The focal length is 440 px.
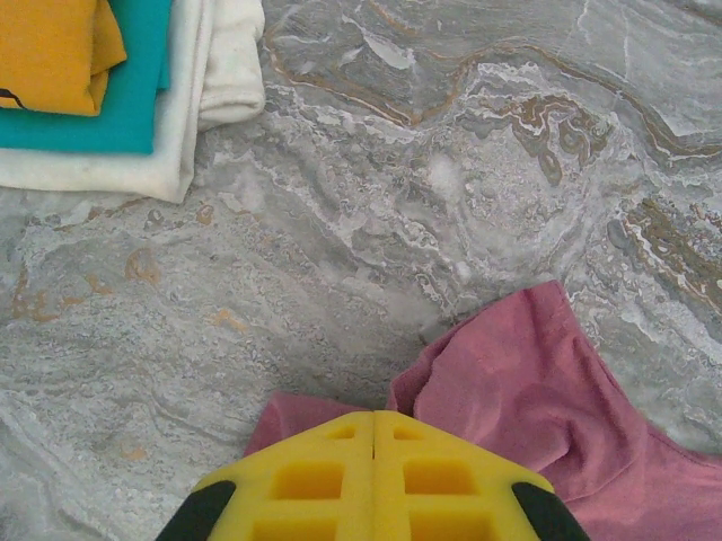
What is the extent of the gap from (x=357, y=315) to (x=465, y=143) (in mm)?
100

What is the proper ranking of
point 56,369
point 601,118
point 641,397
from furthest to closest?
1. point 601,118
2. point 641,397
3. point 56,369

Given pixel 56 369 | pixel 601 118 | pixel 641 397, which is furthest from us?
pixel 601 118

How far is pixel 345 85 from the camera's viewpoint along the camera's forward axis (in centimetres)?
21.4

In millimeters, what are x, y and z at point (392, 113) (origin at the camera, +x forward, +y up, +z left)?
(214, 77, -12)

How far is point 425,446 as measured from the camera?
0.073 m

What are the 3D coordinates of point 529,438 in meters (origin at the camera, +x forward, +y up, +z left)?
(0.186, -0.071, -0.069)

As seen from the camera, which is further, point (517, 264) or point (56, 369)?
point (517, 264)

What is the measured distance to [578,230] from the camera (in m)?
0.216

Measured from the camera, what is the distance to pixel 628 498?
189 mm

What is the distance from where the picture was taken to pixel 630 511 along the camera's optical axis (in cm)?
18.9

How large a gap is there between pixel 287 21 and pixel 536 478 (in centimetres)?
22.5

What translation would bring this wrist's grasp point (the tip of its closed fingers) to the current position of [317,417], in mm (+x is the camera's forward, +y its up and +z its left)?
(85, -24, 21)

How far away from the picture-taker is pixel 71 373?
17.5 centimetres

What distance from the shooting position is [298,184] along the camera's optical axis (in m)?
0.202

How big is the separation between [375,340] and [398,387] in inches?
0.87

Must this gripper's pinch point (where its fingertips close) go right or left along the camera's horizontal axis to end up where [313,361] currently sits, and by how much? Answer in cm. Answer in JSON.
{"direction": "left", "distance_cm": 2.4}

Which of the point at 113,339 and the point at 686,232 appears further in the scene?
the point at 686,232

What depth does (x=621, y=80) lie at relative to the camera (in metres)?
0.236

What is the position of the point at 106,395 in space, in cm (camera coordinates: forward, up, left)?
(17.5, -4.9, 10.4)

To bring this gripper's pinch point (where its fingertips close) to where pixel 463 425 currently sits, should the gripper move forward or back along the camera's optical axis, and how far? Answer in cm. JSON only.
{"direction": "forward", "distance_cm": 9.0}

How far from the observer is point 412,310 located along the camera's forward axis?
0.649 feet

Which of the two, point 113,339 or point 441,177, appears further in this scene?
point 441,177

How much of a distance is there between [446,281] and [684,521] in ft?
0.487

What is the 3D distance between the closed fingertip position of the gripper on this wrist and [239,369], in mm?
106

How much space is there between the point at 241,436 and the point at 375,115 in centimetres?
15.6

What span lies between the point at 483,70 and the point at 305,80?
91 mm
